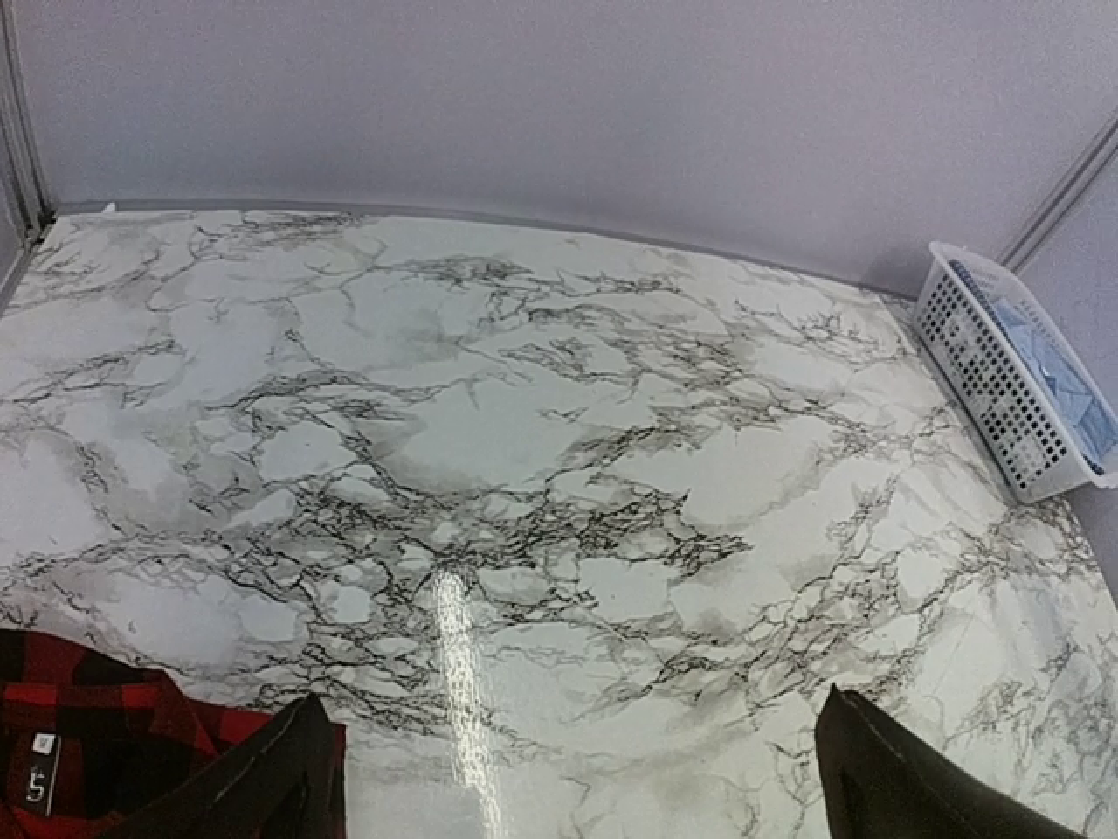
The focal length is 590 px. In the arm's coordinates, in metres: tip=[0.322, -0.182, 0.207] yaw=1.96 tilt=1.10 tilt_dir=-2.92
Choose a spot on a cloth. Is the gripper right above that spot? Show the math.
Cloth: pixel (133, 738)
Going straight down, the gripper lands at: (449, 780)
Offset right in the image ≈ -0.140 m
Offset up in the image ≈ -0.010 m, after correcting for the viewing angle (in raw pixels, the point is above the landing spot)
Image right, in the arm's axes = (cos(yaw), sin(yaw)) = (cos(1.96), sin(1.96)) = (-0.379, 0.925)
Image up, in the arm's axes = (-sin(yaw), cos(yaw)) = (-0.925, -0.379)
Move = offset right × image right + offset up × image up = -0.140 × (-0.379, 0.925) + (-0.010) × (-0.925, -0.379) = (0.062, -0.126) m
Goal = tip + move = (0.322, -0.182) + (0.062, -0.126) = (0.384, -0.308) m
Length of the move = √(0.062² + (-0.126)²) = 0.140 m
Lined up (within 0.02 m)? 0.140 ≥ 0.02, so no
